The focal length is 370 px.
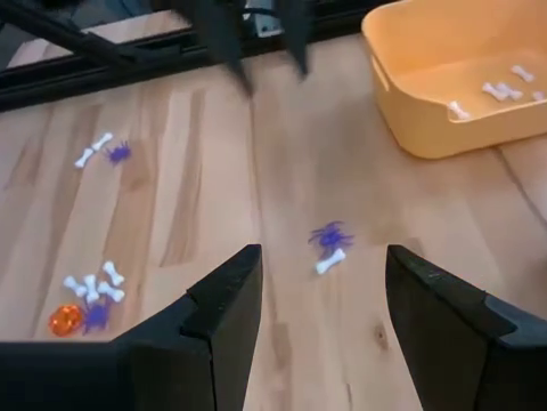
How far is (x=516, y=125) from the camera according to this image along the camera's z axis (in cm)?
28.3

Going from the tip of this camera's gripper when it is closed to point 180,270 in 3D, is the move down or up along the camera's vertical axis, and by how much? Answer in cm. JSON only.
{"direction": "down", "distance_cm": 3.4}

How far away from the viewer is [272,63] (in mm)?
453

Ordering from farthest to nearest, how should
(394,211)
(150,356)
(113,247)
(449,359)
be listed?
(113,247) > (394,211) > (449,359) > (150,356)

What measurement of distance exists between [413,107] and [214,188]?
18.6 cm

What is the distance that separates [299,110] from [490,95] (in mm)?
189

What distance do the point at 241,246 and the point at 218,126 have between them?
0.156m

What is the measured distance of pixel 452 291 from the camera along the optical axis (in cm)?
7.5

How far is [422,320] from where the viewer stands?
81mm

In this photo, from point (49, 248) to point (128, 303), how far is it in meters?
0.110

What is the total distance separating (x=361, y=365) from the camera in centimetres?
23.2

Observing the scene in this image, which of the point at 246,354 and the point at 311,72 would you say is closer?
the point at 246,354

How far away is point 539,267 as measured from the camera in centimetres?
24.3

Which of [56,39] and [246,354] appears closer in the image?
[246,354]

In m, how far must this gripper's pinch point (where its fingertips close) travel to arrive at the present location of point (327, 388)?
0.156

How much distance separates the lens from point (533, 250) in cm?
25.1

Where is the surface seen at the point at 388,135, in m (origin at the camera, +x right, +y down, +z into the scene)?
(0.109, -0.067, 0.344)

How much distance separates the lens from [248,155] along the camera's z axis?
1.199 feet

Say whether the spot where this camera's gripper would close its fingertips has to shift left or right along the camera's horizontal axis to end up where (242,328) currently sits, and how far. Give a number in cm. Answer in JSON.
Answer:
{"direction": "left", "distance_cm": 2.3}

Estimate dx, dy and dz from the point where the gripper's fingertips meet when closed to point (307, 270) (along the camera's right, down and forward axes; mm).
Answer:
(9, 31, 172)

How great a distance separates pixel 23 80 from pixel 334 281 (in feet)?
1.680

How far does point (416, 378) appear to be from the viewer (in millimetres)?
84

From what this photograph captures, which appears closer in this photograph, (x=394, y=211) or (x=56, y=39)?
(x=394, y=211)

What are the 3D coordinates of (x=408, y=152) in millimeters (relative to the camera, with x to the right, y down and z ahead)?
(120, -47, 320)

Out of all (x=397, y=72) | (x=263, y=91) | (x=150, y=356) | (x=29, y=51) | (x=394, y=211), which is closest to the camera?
(x=150, y=356)

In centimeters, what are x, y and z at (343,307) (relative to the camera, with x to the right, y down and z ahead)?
(4.9, 7.1, 25.7)

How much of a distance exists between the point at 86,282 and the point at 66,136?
21.6 centimetres
